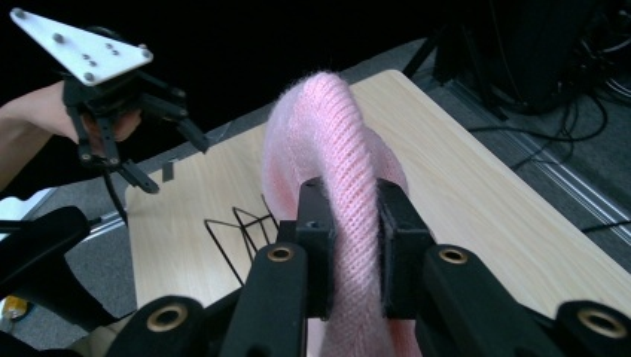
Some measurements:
Q1. The point at (316, 256) and the point at (473, 168): which one is nearer to the camera?
A1. The point at (316, 256)

Q2. Given the point at (40, 31) and the point at (55, 232), return the one farther from the camera.
A2. The point at (55, 232)

Q3. What's the z-distance of the point at (360, 225) from the camera? No need to be exact. Spell it out.
A3. Three inches

Q4. So which is further, the point at (625, 232) or the point at (540, 204)?
A4. The point at (625, 232)

Q5. How far is the point at (473, 168) away from the point at (55, 232)? No need to be exact. Spell it out.
A5. Twenty-seven inches

